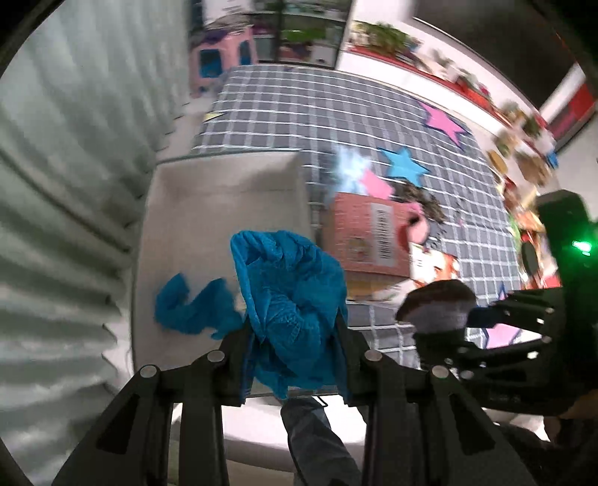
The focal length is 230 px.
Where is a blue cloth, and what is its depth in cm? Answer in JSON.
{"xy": [293, 289], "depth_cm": 10.4}
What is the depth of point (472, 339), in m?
0.319
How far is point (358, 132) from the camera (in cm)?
44.0
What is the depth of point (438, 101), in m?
1.395
